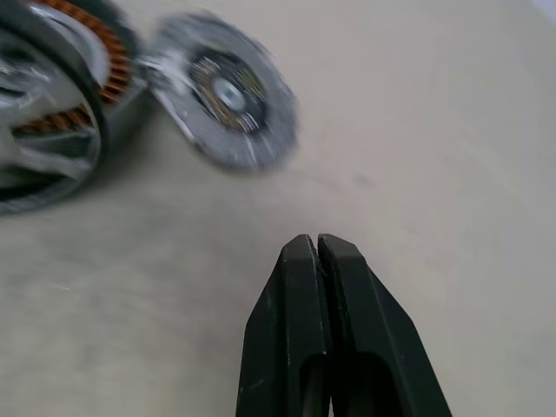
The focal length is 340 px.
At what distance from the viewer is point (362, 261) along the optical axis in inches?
2.91

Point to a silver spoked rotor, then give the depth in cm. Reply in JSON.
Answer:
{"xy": [39, 129], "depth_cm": 12.3}

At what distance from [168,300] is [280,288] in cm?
8.8

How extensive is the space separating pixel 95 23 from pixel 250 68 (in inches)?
3.37

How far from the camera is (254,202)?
0.183 meters

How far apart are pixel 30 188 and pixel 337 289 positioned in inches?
5.14

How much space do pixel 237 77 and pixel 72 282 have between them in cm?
13.9

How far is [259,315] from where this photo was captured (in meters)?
0.066

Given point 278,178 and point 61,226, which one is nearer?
point 61,226

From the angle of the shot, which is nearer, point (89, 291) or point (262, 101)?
point (89, 291)

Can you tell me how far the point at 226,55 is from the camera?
0.201 metres

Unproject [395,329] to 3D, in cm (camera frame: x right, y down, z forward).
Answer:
(2.3, 2.2, 6.2)

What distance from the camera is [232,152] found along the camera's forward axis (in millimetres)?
187

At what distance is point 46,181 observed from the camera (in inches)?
5.43

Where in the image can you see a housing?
(82,52)

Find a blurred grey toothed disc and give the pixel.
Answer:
[228, 95]

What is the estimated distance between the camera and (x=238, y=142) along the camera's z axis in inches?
7.50

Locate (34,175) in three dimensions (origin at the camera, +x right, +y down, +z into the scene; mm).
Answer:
(-94, -13, 134)

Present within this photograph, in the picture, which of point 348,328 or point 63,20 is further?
point 63,20

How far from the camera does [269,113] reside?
8.15 inches
